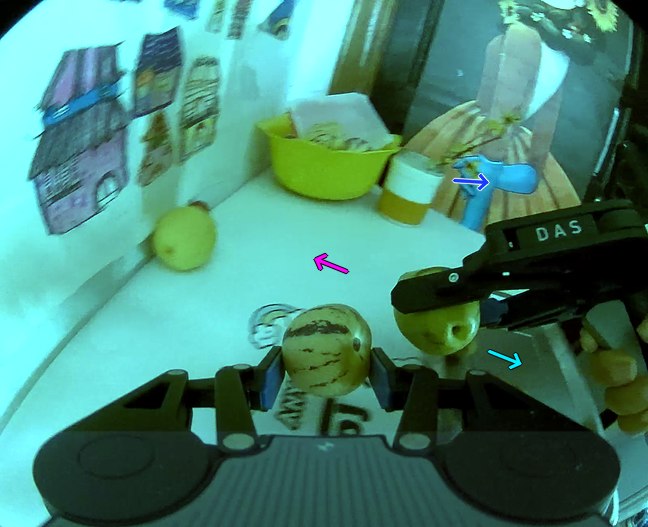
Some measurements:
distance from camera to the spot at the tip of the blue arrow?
699 mm
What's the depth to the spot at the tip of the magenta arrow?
315 mm
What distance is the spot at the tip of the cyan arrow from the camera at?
257 mm
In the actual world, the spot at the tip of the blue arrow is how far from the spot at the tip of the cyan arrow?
610 mm
